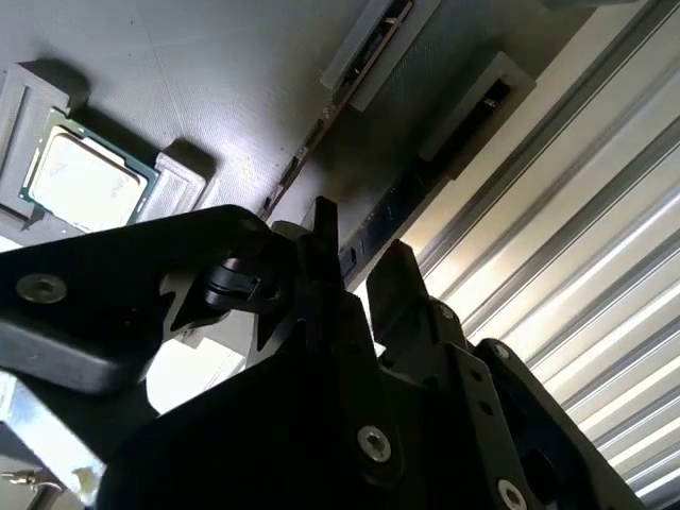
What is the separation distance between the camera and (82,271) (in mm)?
74

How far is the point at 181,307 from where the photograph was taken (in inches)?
3.65

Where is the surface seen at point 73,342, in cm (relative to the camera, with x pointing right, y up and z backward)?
(-4.0, -1.3, -6.3)

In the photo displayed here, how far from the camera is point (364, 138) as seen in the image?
14.7cm

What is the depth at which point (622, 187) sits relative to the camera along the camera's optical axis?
16.3 centimetres

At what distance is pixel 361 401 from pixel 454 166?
0.09 meters

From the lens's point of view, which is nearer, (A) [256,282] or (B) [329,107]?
(A) [256,282]

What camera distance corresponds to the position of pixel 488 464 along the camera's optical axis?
6.6cm

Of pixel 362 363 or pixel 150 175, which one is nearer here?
pixel 362 363

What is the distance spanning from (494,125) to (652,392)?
18.6 centimetres

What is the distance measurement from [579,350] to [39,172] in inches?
9.39

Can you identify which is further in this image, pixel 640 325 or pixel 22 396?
pixel 640 325

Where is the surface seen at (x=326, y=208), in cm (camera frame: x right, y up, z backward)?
(-0.4, 1.5, -13.9)

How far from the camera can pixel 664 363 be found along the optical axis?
20.8cm

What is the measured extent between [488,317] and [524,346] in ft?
0.09

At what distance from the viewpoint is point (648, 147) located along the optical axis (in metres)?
0.16

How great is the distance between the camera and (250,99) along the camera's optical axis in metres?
0.14

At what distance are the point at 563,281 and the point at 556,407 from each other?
0.10 metres

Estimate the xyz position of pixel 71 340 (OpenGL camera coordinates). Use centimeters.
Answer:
(-4.1, -1.3, -6.3)

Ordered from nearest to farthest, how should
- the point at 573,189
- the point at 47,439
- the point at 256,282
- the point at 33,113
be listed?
the point at 47,439 → the point at 256,282 → the point at 33,113 → the point at 573,189

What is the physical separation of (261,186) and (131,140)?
0.05 meters

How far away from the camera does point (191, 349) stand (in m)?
0.20

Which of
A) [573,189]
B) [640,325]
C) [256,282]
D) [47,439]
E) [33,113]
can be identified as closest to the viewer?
[47,439]
